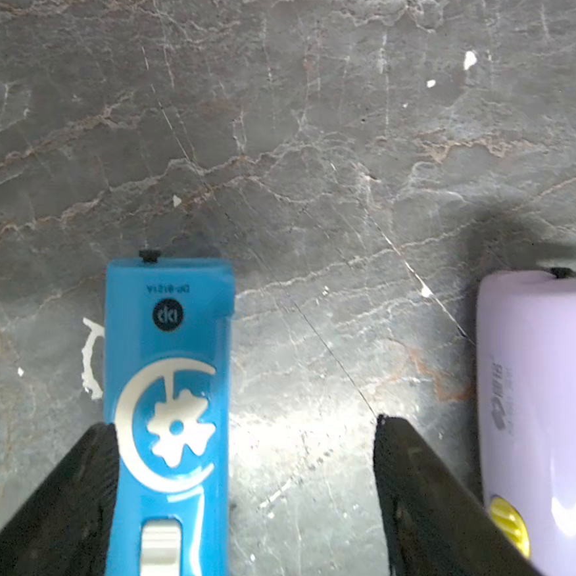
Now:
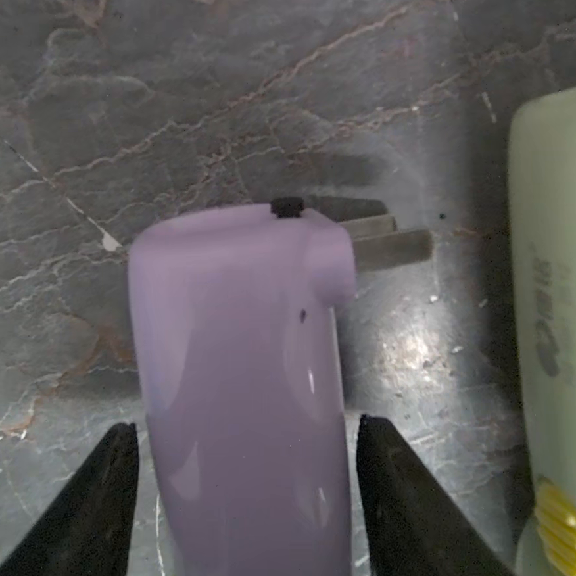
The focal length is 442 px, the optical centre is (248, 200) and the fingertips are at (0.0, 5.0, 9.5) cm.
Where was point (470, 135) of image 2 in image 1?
out of view
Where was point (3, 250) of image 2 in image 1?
[358, 294]
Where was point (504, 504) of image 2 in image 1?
out of view
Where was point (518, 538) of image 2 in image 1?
out of view
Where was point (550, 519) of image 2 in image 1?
out of view
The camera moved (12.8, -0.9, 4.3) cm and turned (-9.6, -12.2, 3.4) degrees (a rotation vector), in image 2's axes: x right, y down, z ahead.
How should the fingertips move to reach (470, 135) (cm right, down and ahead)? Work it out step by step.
Same point in image 1: out of view, so can't triangulate
Estimated depth: about 8.9 cm
Right of the camera = (x - centre x) * depth / focal length = (470 - 248) * 8.9 / 442 = 4.5 cm
Down from the camera = (y - centre y) * depth / focal length = (135 - 200) * 8.9 / 442 = -1.3 cm
Offset = (right, down, depth) - fingertips = (4.5, -1.3, 8.9) - (0.0, 5.0, 9.5) = (4.5, -6.3, -0.6) cm
Would the fingertips close on that exact spot? no
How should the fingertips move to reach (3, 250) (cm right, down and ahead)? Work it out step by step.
Same point in image 1: (358, 294)
Lens distortion: small
With the camera's turn undone = (358, 294) rotated by (9.6, 12.2, -3.4) degrees = (465, 213)
Parallax in x = 465 - 3 = 462 px
Pixels from centre = 465 - 248 = 217 px
Depth = (focal length * move right - pixels from centre * move ahead) / parallax = (442 * 12.8 - 217 * 4.3) / 462 = (5657.6 - 933.1) / 462 = 4724.5 / 462 = 10.2 cm
Right of the camera = (x - centre x) * depth / focal length = (3 - 248) * 10.2 / 442 = -5.7 cm
Down from the camera = (y - centre y) * depth / focal length = (250 - 200) * 10.2 / 442 = 1.2 cm
Offset = (right, down, depth) - fingertips = (-5.7, 1.2, 10.2) - (0.0, 5.0, 9.5) = (-5.7, -3.8, 0.7) cm
Would the fingertips close on that exact spot? no
